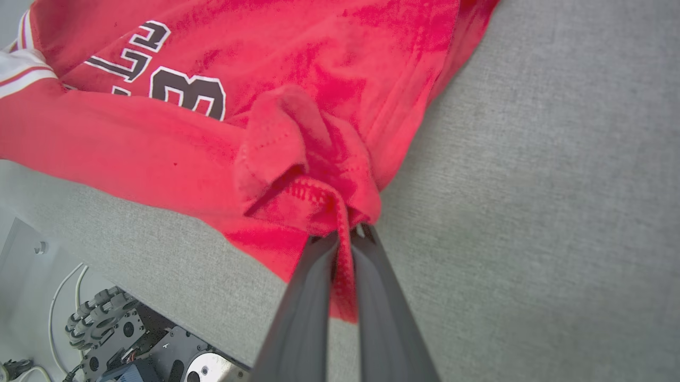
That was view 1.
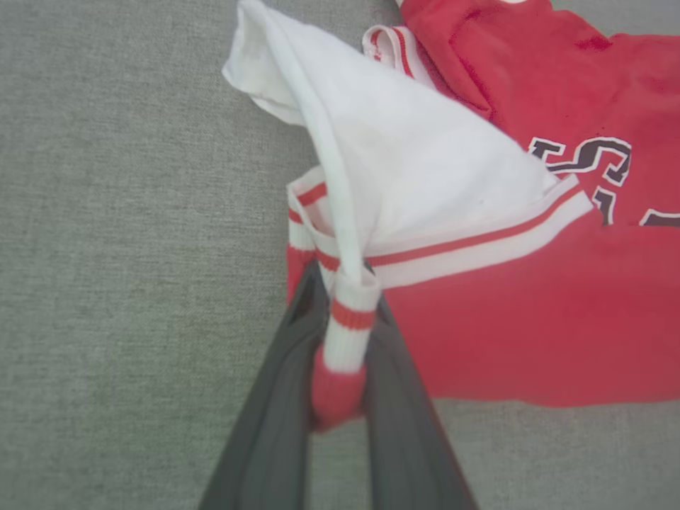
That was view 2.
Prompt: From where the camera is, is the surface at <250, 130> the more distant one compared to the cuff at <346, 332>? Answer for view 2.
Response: yep

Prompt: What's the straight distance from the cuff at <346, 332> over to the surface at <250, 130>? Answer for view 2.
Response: 117 mm

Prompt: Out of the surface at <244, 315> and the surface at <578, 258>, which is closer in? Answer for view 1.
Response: the surface at <578, 258>

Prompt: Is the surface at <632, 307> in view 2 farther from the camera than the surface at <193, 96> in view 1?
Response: nope

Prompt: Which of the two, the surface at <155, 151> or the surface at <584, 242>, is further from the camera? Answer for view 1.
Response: the surface at <155, 151>

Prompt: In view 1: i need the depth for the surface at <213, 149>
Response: 153 mm

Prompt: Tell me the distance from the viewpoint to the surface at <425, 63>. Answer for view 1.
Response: 149 mm

